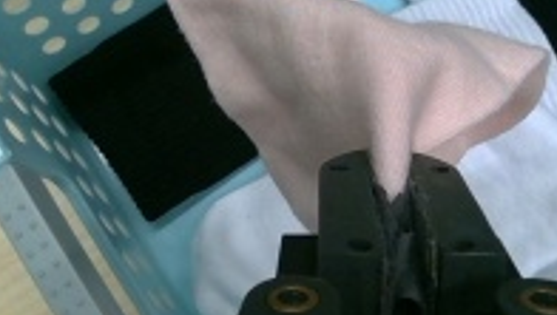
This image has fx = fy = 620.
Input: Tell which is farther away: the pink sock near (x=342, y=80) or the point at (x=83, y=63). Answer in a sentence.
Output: Between the point at (x=83, y=63) and the pink sock near (x=342, y=80), the one that lies farther from the camera is the point at (x=83, y=63).
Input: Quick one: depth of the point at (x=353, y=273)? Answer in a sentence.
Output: In camera coordinates, the point at (x=353, y=273) has a depth of 7.9 cm.
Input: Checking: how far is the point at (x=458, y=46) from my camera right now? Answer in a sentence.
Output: Seen from the camera, the point at (x=458, y=46) lies at a depth of 14.3 cm.
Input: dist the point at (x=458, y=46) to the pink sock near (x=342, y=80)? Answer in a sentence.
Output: In the real scene, the point at (x=458, y=46) and the pink sock near (x=342, y=80) are separated by 3.3 cm, point to point.
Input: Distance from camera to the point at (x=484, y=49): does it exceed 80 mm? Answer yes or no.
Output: Yes
